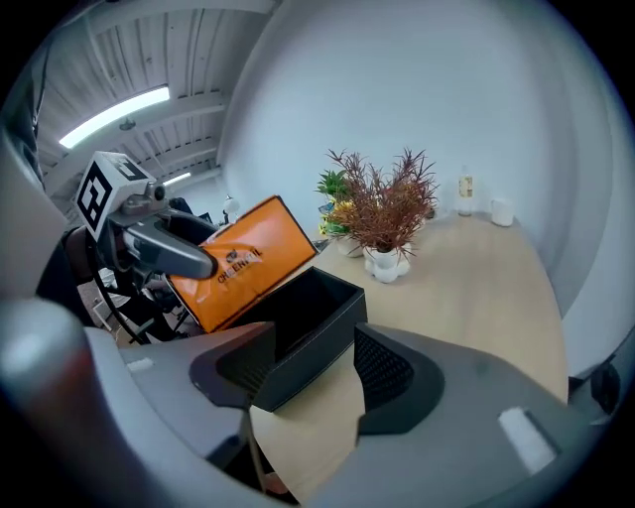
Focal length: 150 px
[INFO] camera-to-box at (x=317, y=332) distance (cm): 17
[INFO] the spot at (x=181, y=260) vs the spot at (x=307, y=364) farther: spot at (x=307, y=364)
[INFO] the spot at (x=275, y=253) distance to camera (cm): 15
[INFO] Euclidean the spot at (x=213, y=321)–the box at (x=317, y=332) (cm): 12
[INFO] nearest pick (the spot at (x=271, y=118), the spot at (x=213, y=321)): spot at (x=213, y=321)
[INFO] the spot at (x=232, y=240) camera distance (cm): 14
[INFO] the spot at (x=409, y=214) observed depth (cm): 24
